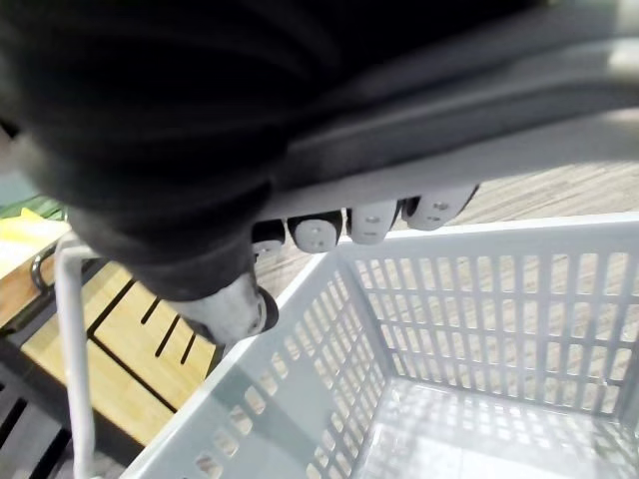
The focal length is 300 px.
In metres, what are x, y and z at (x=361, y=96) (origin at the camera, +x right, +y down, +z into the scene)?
(0.009, -0.028, 0.055)

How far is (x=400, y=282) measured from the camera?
0.911 feet

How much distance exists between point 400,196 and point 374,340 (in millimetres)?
289

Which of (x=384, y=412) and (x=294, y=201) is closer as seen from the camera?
(x=294, y=201)

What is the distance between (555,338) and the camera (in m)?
0.233

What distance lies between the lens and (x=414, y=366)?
0.331 metres

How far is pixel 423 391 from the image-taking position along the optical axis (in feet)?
1.079

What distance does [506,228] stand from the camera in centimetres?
20.6

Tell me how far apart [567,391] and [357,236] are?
10.99 inches

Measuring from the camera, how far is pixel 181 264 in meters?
0.064

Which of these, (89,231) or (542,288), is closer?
(89,231)

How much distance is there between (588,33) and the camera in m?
0.042

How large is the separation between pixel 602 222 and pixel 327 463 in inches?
10.42

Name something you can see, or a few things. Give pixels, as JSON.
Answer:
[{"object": "empty basket", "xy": [479, 308]}]

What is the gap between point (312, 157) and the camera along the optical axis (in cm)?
6.1

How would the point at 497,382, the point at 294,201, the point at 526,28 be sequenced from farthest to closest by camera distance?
the point at 497,382 > the point at 294,201 > the point at 526,28

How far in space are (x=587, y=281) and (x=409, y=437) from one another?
0.684 ft

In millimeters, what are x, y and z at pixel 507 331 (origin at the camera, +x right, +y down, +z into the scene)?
(162, 66, 251)
